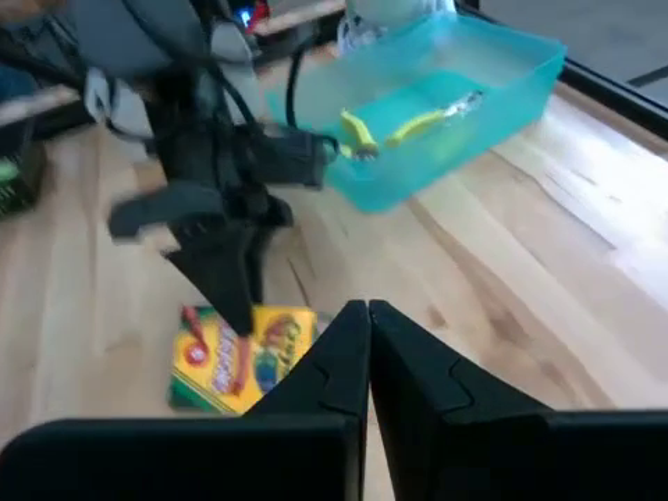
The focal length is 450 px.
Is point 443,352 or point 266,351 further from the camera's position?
point 266,351

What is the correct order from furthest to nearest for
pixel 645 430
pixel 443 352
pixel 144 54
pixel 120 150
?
pixel 120 150 > pixel 144 54 > pixel 443 352 > pixel 645 430

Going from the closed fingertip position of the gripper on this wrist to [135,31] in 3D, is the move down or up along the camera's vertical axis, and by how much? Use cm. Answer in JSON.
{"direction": "up", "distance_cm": 12.9}

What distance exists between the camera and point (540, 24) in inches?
94.44

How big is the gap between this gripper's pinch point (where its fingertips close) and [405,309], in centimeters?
23.6

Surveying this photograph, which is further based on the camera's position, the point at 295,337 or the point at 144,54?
the point at 295,337

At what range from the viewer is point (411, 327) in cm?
9.1

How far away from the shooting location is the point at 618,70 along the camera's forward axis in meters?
1.985

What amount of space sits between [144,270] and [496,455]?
16.51 inches

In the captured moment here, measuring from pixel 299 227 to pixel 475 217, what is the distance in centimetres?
15.6

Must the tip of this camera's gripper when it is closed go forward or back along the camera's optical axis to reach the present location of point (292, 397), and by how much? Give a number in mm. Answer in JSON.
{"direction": "back", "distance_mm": 45}

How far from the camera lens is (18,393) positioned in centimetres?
34.8

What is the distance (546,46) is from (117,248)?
1.535ft

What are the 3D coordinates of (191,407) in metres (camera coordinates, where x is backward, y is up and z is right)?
(-0.313, -0.108, -0.098)

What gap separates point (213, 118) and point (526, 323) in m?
0.253

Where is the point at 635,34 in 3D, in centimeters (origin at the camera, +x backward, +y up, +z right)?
(-215.8, 103.3, 143.9)

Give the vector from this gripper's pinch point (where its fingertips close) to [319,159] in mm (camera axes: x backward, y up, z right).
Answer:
(-204, 81, -20)

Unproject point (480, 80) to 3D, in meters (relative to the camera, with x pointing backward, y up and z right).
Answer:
(-0.540, 0.203, 0.174)

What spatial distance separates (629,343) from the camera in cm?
29.2

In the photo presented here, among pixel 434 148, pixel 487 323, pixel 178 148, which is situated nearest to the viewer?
pixel 178 148

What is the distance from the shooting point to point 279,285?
0.378 m

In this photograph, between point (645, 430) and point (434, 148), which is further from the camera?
point (434, 148)

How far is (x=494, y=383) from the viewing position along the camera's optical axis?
0.068m

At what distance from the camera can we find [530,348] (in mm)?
302

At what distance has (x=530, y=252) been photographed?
35.5cm

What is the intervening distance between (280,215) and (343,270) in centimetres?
6.9

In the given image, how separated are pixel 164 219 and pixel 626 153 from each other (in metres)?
0.401
